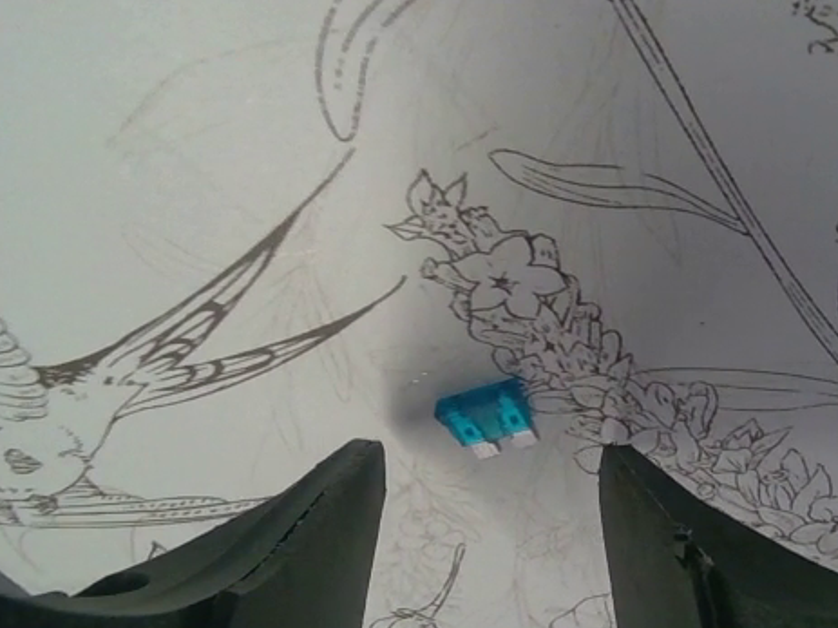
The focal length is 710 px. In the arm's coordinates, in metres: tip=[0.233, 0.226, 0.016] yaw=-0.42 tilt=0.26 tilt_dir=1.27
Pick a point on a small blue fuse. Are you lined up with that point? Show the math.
Small blue fuse: at (489, 415)
Where the gripper would land: (476, 433)
Error right in the image: about 0.002 m
Error up in the image: about 0.005 m
Image right, in the arm's axes = (cos(yaw), sin(yaw)) = (cos(-0.42), sin(-0.42)) = (0.913, -0.408)
Image up, in the arm's axes = (-sin(yaw), cos(yaw)) = (0.408, 0.913)
Move = error right * image right + error up * image up = 0.002 * (0.913, -0.408) + 0.005 * (0.408, 0.913) = (0.004, 0.004) m
Goal = tip + move = (0.233, 0.226) + (0.004, 0.004) = (0.237, 0.230) m
Distance to move = sqrt(0.004^2 + 0.004^2) = 0.006 m
Lined up (within 0.02 m)? 0.006 < 0.02, so yes
